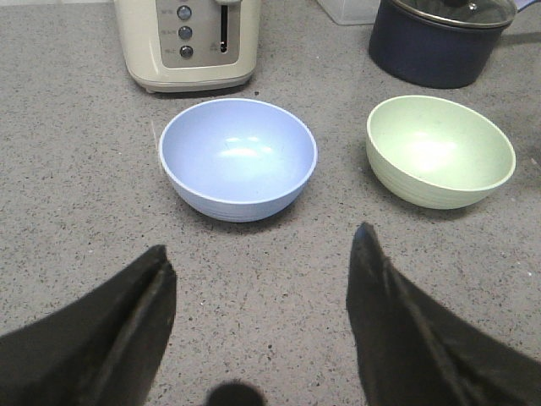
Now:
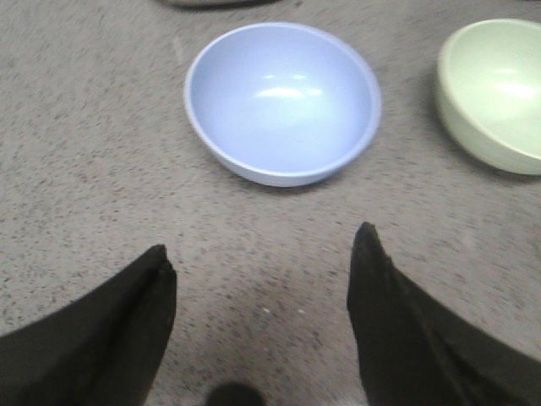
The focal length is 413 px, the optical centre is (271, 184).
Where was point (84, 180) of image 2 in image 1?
[64, 227]
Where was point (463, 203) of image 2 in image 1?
[396, 237]
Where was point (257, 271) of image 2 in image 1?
[217, 296]
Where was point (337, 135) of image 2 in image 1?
[286, 184]
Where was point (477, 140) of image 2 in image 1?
[397, 180]
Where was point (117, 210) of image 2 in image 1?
[91, 250]
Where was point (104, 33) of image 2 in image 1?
[90, 115]
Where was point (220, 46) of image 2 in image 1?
[187, 115]
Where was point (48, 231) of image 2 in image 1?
[26, 269]
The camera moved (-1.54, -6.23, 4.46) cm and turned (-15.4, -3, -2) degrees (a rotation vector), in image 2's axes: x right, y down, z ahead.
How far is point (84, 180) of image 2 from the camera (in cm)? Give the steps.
Match in image 1: (64, 227)
Lens distortion: small
Corrected for the turn = (64, 227) rotated by (15.4, 3, 2) degrees = (89, 109)
Shift in y = 109 - 180 = -71 px
Pixels from centre = 109 - 184 = -75 px
Depth = (focal length × move down - pixels from centre × move ahead) / shift = (413 × (-6.23) - (-75) × 4.46) / (-71) = (-2572.99 - (-334.5)) / (-71) = -2238.49 / (-71) = 31.5 cm
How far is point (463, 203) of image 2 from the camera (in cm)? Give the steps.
Match in image 1: (396, 237)
Lens distortion: small
Corrected for the turn = (396, 237) rotated by (15.4, 3, 2) degrees = (420, 130)
Shift in y = 130 - 203 = -73 px
Pixels from centre = 130 - 184 = -54 px
Depth = (focal length × move down - pixels from centre × move ahead) / shift = (413 × (-6.23) - (-54) × 4.46) / (-73) = (-2572.99 - (-240.84)) / (-73) = -2332.15 / (-73) = 31.9 cm
